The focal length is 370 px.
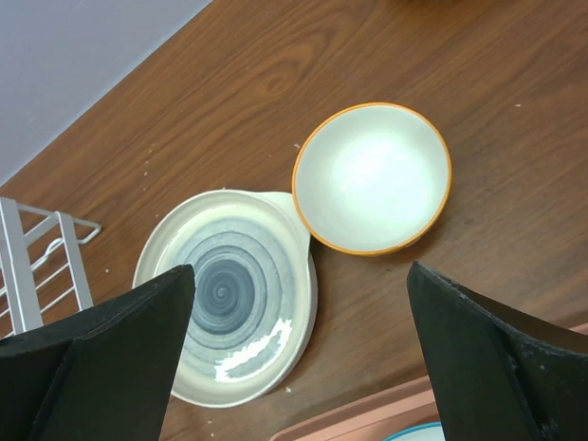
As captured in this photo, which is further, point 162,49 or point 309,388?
point 162,49

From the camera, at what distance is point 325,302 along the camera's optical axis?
1.006ft

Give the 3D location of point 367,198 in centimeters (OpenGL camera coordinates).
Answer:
(5.9, 1.7, -29.8)

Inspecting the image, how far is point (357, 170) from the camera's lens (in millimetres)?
298

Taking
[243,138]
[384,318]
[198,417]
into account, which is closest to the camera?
[384,318]

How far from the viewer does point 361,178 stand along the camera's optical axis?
0.298 metres

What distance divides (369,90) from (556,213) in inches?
7.04

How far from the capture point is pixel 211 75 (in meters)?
0.415

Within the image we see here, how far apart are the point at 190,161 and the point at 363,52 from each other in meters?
0.205

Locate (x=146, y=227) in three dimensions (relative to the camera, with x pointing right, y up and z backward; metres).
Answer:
(-0.159, -0.007, -0.405)

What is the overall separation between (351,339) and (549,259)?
152 millimetres

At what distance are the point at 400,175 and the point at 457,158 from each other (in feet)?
0.153

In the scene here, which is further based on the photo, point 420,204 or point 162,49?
point 162,49

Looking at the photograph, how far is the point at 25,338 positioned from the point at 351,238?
0.222 metres

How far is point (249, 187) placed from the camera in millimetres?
362

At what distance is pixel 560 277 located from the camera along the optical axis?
24.4cm

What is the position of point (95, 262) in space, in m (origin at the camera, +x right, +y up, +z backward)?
(-0.225, -0.047, -0.425)

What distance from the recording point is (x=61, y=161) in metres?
0.493

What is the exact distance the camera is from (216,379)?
0.319m

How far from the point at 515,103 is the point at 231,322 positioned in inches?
11.43

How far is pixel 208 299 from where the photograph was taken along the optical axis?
1.123 ft

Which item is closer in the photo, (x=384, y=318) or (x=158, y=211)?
(x=384, y=318)

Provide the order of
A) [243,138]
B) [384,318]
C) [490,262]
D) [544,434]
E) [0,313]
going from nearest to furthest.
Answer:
[544,434] < [490,262] < [384,318] < [243,138] < [0,313]
